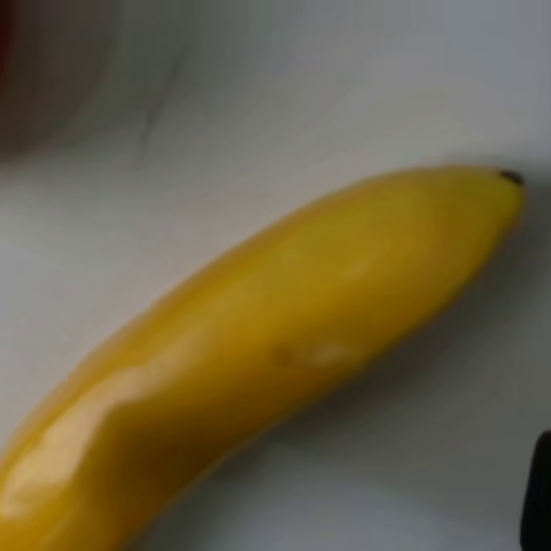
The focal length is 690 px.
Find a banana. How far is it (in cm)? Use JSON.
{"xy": [288, 315], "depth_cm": 13.0}
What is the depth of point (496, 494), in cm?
17.0
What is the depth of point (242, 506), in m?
0.180
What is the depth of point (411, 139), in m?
0.159
